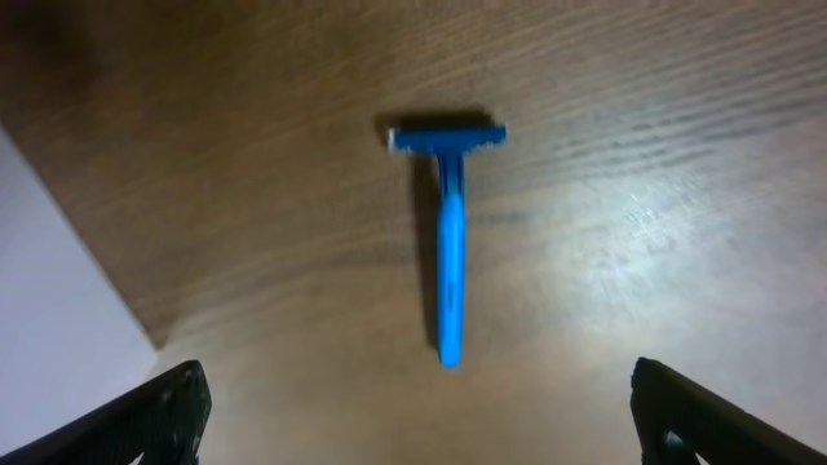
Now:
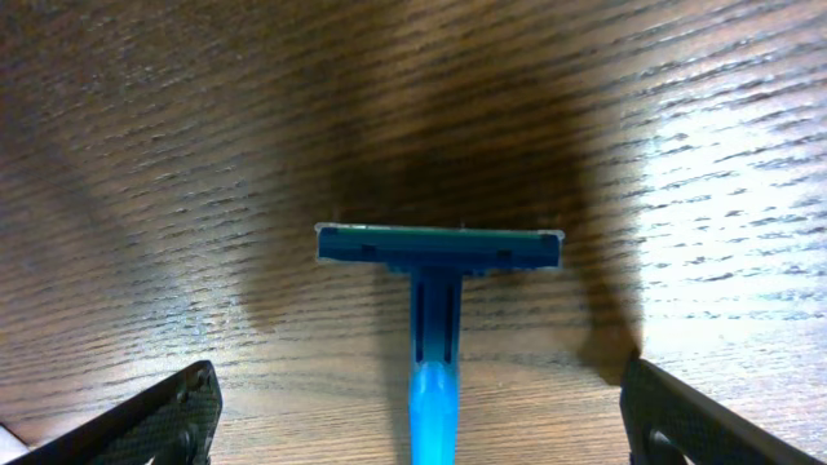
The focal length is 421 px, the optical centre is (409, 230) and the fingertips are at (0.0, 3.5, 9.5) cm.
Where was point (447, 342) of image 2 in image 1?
[459, 182]
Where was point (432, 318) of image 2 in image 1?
[450, 168]
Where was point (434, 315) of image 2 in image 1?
[451, 167]
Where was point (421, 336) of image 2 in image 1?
[444, 181]
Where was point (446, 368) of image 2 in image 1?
[459, 196]
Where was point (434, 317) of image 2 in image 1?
[451, 168]
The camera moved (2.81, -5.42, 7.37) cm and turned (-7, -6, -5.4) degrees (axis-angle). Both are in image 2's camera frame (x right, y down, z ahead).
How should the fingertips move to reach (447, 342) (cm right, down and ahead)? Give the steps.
Match in image 1: (459, 182)
Lens distortion: small
Without the rotation = (459, 182) rotated by (7, 6, 5.4) degrees = (513, 135)
Parallax in y = 135 − 342 = -207 px
Pixels from centre = 135 − 230 = -95 px
Depth = (focal length × move down − pixels from centre × move ahead) ÷ parallax = (421 × (-5.42) − (-95) × 7.37) ÷ (-207) = (-2281.82 − (-700.15)) ÷ (-207) = -1581.67 ÷ (-207) = 7.6 cm
Right of the camera = (x − centre x) × depth ÷ focal length = (447 − 409) × 7.6 ÷ 421 = 0.7 cm
Down from the camera = (y − centre y) × depth ÷ focal length = (342 − 230) × 7.6 ÷ 421 = 2.0 cm
From the fingertips = (right, down, depth) − fingertips = (0.7, 2.0, 7.6) − (0.0, 3.5, 9.5) = (0.7, -1.5, -1.9) cm
Between the fingers? no
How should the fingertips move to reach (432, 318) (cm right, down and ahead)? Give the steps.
Match in image 1: (450, 168)
Lens distortion: small
Without the rotation = (450, 168) rotated by (7, 6, 5.4) degrees = (505, 119)
Parallax in y = 119 − 318 = -199 px
Pixels from centre = 119 − 230 = -111 px
Depth = (focal length × move down − pixels from centre × move ahead) ÷ parallax = (421 × (-5.42) − (-111) × 7.37) ÷ (-199) = (-2281.82 − (-818.07)) ÷ (-199) = -1463.75 ÷ (-199) = 7.4 cm
Right of the camera = (x − centre x) × depth ÷ focal length = (432 − 409) × 7.4 ÷ 421 = 0.4 cm
Down from the camera = (y − centre y) × depth ÷ focal length = (318 − 230) × 7.4 ÷ 421 = 1.5 cm
From the fingertips = (right, down, depth) − fingertips = (0.4, 1.5, 7.4) − (0.0, 3.5, 9.5) = (0.4, -2.0, -2.1) cm
Between the fingers? no
